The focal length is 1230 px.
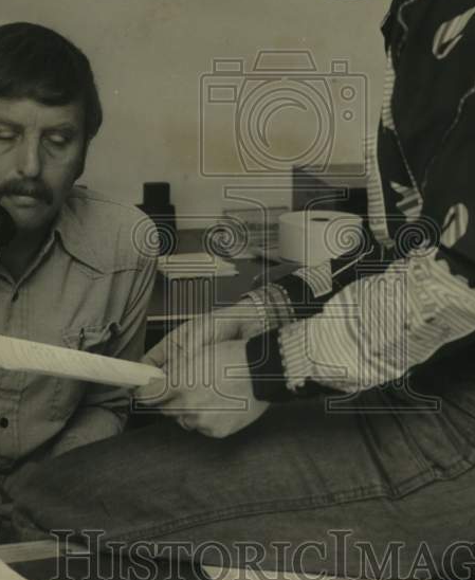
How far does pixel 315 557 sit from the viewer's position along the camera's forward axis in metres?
1.99

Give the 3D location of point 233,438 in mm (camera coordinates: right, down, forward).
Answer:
(-7, 236, 1970)

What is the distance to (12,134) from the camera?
1855 millimetres

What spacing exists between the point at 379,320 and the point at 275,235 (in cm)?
21

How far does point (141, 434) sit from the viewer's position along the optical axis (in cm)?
196

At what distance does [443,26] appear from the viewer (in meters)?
1.83

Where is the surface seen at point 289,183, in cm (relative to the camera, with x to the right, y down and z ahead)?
(8, -17, 191)

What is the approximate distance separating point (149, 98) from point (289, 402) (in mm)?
518

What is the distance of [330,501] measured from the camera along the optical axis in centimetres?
198

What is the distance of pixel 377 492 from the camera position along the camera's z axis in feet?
6.45

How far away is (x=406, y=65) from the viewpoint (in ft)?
6.11

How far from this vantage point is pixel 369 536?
6.50 feet

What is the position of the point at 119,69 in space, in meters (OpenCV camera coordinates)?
(-0.18, -0.34, 1.86)

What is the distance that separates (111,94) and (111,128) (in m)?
0.05

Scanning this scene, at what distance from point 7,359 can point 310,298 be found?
48 cm

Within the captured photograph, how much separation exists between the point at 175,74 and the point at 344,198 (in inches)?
12.7

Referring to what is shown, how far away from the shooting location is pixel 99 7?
6.07 ft

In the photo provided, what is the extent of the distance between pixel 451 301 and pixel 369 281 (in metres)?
0.13
